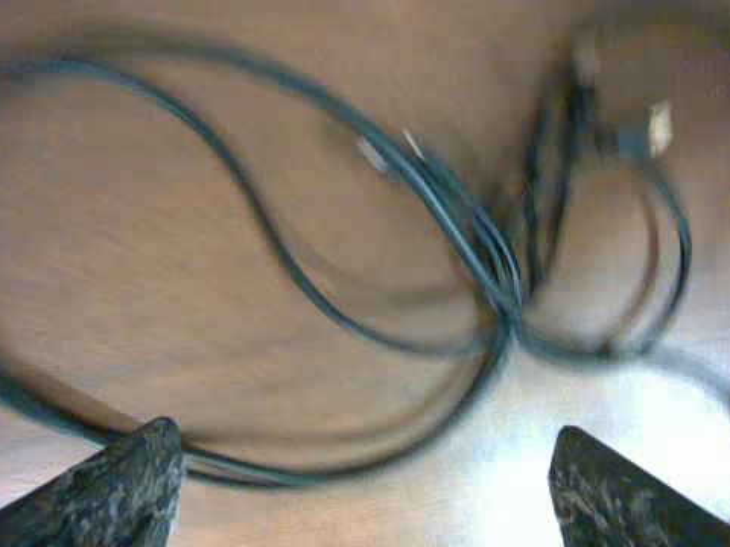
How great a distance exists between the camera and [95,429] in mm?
240

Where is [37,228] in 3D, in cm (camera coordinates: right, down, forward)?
(-15.1, -2.1, 23.0)

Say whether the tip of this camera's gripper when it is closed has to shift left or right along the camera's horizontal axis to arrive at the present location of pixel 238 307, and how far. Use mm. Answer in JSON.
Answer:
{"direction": "left", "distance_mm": 64}

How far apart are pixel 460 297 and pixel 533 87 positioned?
4.75 inches

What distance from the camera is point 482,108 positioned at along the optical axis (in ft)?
0.857

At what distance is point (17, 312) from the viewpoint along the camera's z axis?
0.757ft

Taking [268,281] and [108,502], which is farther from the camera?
[268,281]

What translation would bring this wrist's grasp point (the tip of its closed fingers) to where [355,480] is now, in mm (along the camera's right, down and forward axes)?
(-6, 77, 169)

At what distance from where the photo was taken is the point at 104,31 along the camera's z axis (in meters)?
0.229

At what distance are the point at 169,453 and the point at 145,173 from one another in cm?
18.0

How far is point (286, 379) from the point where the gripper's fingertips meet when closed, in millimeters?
165

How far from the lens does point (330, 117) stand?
24.8 centimetres

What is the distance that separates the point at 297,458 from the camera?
25.8 centimetres

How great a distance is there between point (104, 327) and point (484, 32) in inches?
9.59

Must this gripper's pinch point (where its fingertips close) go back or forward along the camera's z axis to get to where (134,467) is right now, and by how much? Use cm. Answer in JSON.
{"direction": "back", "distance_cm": 2.0}

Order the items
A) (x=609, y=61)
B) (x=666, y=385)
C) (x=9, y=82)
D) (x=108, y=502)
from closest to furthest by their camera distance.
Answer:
(x=108, y=502) < (x=9, y=82) < (x=609, y=61) < (x=666, y=385)

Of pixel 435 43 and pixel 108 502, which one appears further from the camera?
pixel 435 43

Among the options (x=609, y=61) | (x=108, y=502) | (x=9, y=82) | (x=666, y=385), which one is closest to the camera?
(x=108, y=502)

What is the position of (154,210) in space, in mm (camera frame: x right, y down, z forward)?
(-101, -30, 238)

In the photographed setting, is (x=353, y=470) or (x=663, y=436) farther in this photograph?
(x=663, y=436)

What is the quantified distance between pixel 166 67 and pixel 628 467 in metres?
0.244

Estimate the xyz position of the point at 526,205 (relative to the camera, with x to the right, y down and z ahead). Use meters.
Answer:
(0.089, -0.037, 0.269)

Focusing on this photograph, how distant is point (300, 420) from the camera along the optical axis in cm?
25.6

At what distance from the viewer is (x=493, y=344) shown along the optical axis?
27.1 cm

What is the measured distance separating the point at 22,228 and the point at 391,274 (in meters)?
0.176

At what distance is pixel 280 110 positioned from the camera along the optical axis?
0.801ft

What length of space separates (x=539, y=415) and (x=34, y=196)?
282mm
